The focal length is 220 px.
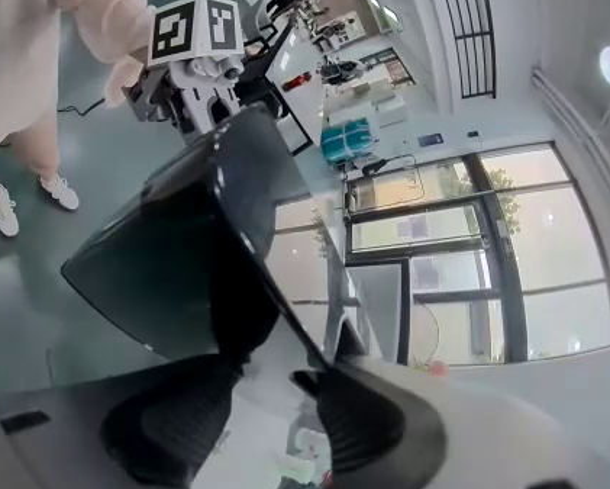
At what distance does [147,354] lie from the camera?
0.909m

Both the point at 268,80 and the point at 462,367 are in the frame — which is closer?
the point at 268,80

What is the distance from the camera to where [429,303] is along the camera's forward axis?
3093 millimetres

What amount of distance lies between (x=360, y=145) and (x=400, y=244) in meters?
1.852

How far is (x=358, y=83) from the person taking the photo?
499.3 centimetres

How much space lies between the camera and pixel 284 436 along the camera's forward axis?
819mm

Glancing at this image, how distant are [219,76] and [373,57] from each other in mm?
8955

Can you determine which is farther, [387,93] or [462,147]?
[387,93]

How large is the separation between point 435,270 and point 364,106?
3.698 meters

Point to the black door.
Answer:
[170,270]

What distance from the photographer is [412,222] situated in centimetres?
371.8

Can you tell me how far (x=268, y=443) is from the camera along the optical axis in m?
0.718

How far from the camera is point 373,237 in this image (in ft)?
13.047

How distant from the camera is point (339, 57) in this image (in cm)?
675.4

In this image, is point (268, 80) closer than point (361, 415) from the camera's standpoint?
No

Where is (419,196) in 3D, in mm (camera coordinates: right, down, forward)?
(2106, -867, 3806)

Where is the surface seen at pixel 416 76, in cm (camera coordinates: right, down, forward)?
(301.1, -431.7, 465.7)

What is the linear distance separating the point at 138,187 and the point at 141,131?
38.7 cm
